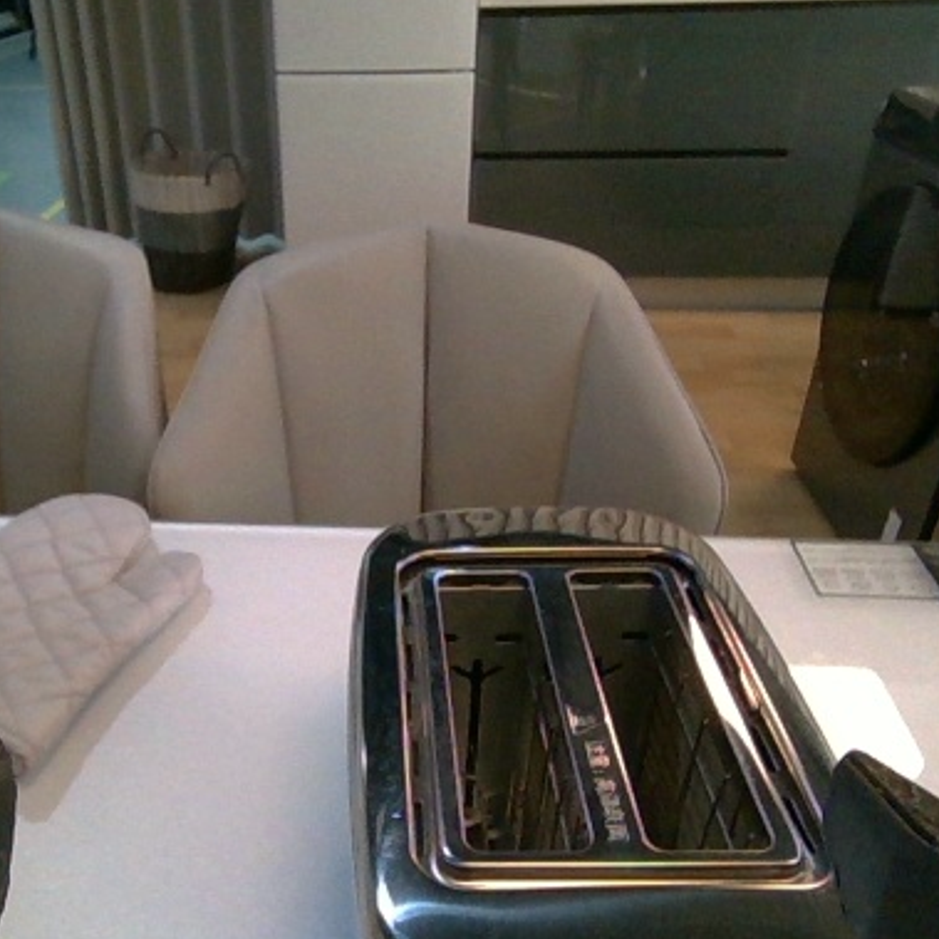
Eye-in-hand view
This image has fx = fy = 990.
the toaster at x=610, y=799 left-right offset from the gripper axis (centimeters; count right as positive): 7.5
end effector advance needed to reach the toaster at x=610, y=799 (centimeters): 14.8
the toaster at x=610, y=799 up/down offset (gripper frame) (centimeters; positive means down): 14.4
